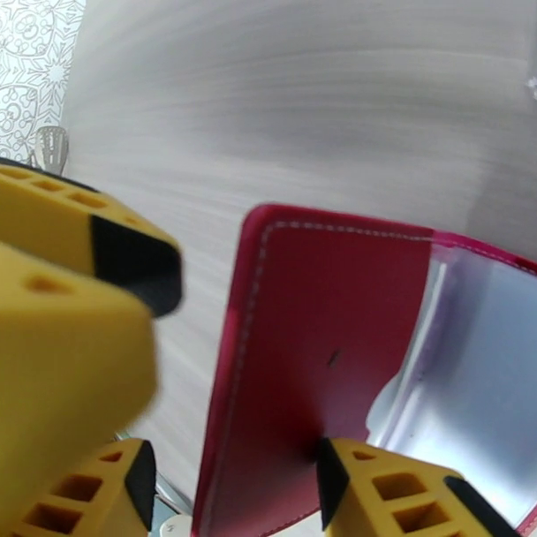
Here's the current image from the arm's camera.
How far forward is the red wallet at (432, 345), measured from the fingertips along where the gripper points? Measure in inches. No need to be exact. approximately 1 inch
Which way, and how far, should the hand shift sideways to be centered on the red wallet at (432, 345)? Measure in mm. 61 millimeters to the right
